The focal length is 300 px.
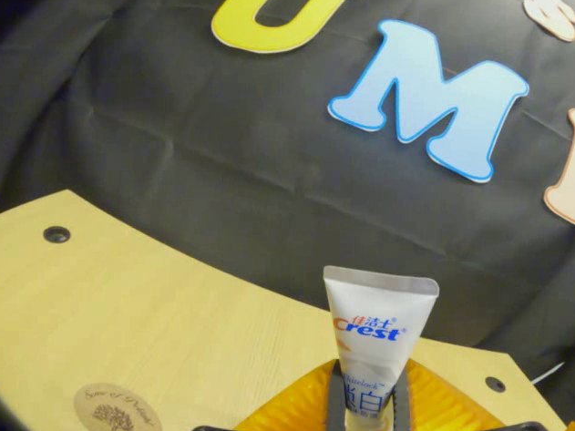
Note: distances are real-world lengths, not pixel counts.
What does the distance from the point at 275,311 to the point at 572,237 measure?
791 mm

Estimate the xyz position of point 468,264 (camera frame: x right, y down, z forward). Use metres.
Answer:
(0.433, 0.137, 0.597)

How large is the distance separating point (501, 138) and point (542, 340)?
71.6 centimetres

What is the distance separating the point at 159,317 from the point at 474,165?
0.71 metres

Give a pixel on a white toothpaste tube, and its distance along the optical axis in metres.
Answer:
[375,321], 0.090 metres

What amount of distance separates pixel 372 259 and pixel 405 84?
47.8 centimetres

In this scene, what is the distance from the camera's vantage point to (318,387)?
0.352 feet

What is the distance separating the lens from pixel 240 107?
0.65 meters

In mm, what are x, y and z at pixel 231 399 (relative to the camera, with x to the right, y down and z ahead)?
(-90, 257, 299)

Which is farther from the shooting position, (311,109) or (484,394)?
(311,109)

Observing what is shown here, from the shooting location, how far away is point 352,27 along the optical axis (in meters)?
0.58

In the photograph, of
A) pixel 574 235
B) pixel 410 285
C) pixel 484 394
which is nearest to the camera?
pixel 410 285

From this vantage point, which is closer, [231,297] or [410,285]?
[410,285]

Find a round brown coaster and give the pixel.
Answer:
(118, 416)

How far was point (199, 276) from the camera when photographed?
562 mm

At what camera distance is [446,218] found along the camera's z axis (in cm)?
60.0

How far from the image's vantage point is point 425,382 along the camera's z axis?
0.10 meters

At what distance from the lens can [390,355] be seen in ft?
0.30

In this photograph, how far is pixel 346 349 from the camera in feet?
0.33
